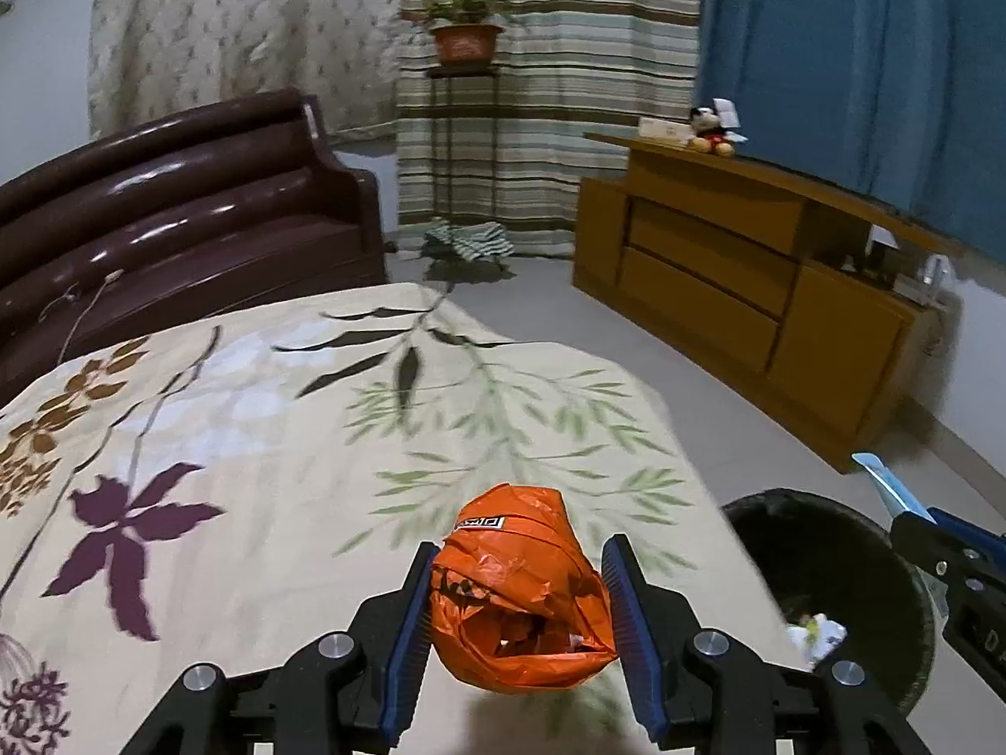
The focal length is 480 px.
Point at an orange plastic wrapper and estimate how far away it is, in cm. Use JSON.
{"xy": [516, 599], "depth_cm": 9.5}
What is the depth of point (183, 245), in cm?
144.6
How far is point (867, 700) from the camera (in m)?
0.055
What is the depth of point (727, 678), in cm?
6.6
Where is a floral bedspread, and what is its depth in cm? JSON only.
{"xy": [203, 491], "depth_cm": 21.9}
